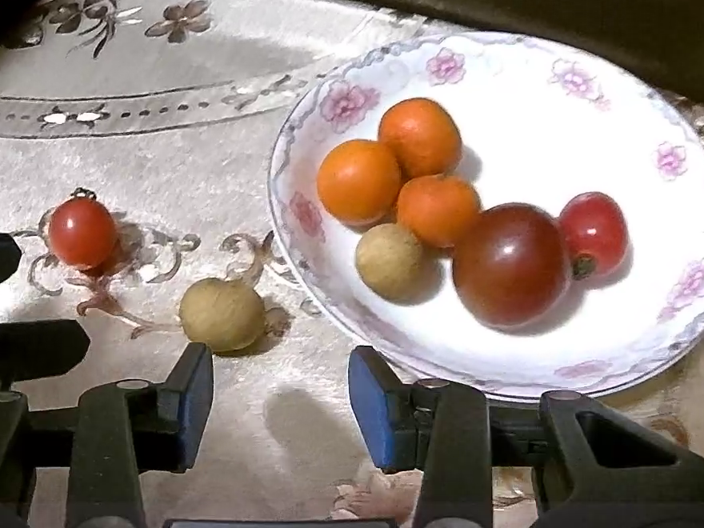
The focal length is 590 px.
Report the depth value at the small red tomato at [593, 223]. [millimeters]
186 millimeters
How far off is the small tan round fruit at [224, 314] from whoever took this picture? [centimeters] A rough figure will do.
19 centimeters
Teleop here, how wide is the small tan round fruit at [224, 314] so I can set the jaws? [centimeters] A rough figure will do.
3 centimeters
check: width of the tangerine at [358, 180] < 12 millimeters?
No
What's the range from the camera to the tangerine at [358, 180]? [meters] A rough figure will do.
0.21 meters
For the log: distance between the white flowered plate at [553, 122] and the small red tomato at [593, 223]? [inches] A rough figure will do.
3 inches
